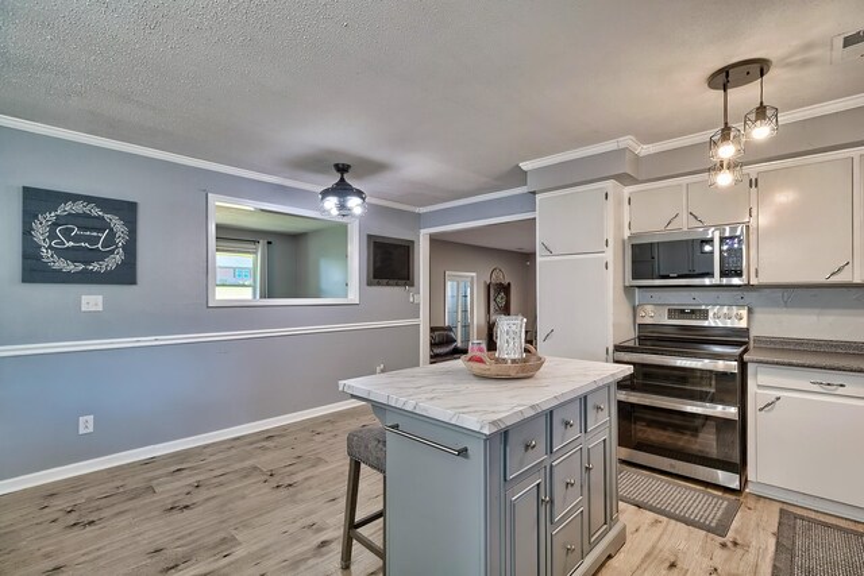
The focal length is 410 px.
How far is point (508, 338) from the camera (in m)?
1.817
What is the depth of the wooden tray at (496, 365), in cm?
175.3
